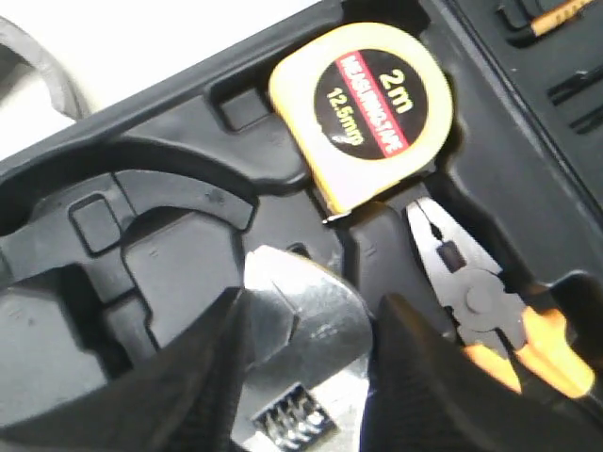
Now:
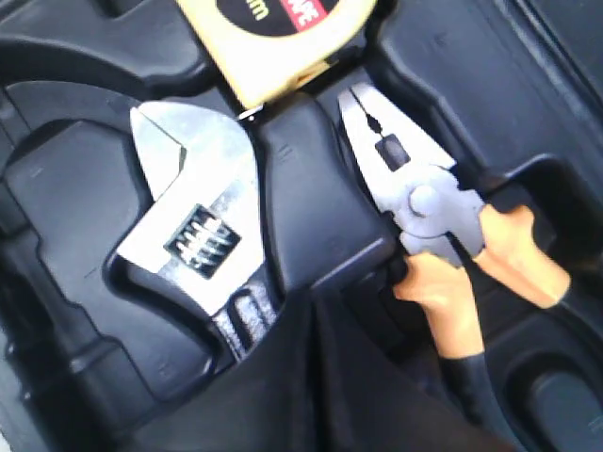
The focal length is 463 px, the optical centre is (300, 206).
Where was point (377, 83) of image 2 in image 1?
[437, 198]
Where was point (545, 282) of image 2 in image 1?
[576, 376]
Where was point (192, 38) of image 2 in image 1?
[296, 151]
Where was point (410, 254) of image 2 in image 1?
[466, 345]
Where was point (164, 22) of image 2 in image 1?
[275, 137]
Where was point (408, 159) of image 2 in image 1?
[464, 263]
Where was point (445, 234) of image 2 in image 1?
[494, 330]
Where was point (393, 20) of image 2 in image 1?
[458, 155]
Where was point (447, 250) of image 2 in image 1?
[496, 343]
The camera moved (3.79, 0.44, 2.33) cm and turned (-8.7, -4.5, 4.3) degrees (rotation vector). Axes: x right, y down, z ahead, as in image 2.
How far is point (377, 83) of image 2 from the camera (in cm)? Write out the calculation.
In image 1: (437, 198)
Lens distortion: small
Corrected for the turn = (437, 198) rotated by (8.7, 4.5, -4.3) degrees = (476, 114)
Shift in x = 476 - 377 = 99 px
Pixels from centre = 476 - 300 = 176 px
Depth = (focal length · move right - pixels from centre · move ahead) / shift = (463 · 3.79 - 176 · 2.33) / 99 = (1754.77 - 410.08) / 99 = 1344.69 / 99 = 13.6 cm
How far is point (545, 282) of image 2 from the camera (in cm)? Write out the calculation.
In image 1: (576, 376)
Lens distortion: small
Corrected for the turn = (576, 376) rotated by (8.7, 4.5, -4.3) degrees = (625, 284)
Shift in x = 625 - 545 = 80 px
Pixels from centre = 625 - 300 = 325 px
Depth = (focal length · move right - pixels from centre · move ahead) / shift = (463 · 3.79 - 325 · 2.33) / 80 = (1754.77 - 757.25) / 80 = 997.52 / 80 = 12.5 cm
